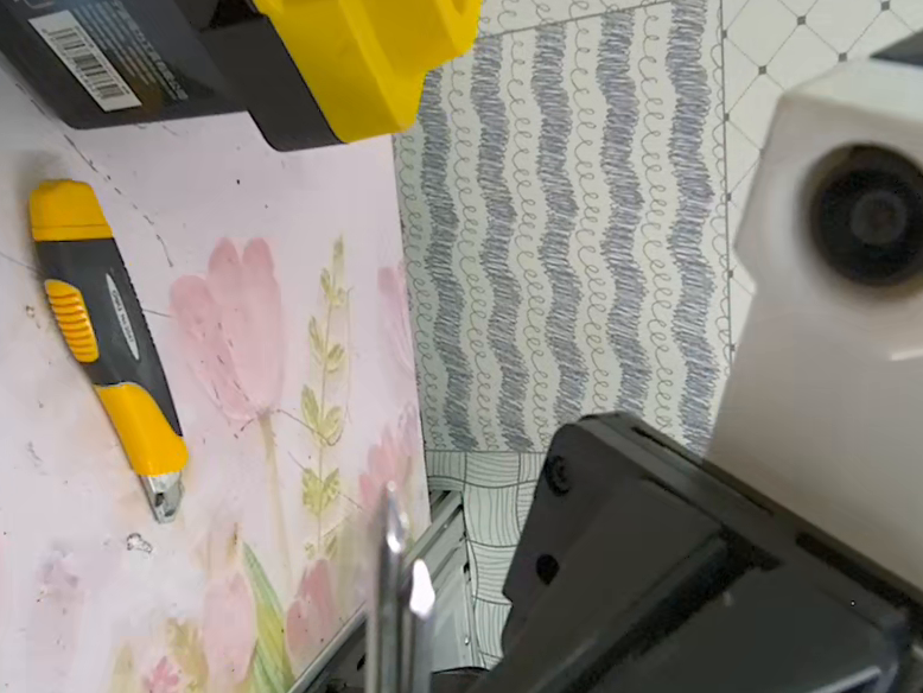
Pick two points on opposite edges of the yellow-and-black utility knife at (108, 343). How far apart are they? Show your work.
Physical span ≈ 15.8 cm
Edge pixels: (47, 181), (173, 516)
Span in pixels = √((173 - 47)² + (516 - 181)²) = 358 px
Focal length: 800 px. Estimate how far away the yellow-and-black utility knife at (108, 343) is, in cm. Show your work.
Distance = focal length · physical span / span in pixels = 800 · 15.8 / 358 = 35.3 cm
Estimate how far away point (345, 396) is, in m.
0.578
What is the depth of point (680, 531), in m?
0.139
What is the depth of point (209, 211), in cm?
43.3
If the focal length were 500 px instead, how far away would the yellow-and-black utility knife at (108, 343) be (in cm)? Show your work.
Distance = focal length · physical span / span in pixels = 500 · 15.8 / 358 = 22.1 cm
